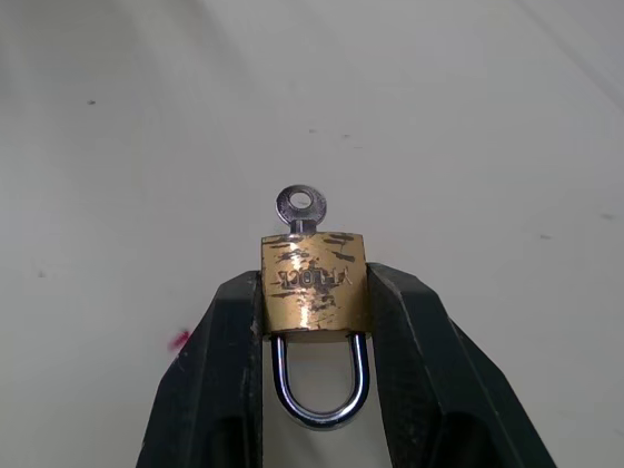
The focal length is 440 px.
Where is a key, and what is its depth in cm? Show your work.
Position in the image: (300, 208)
Edge pixels: (276, 208), (326, 208)
Apparent span = 326 − 276 = 50 px
True span ≈ 1.2 cm
Depth = focal length × true span ÷ apparent span = 440 × 1.2 ÷ 50 = 10.6 cm
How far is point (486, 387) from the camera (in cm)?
6.3
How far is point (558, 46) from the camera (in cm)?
22.8
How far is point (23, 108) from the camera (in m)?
0.145
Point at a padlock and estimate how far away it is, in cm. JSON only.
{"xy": [314, 285], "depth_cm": 9.1}
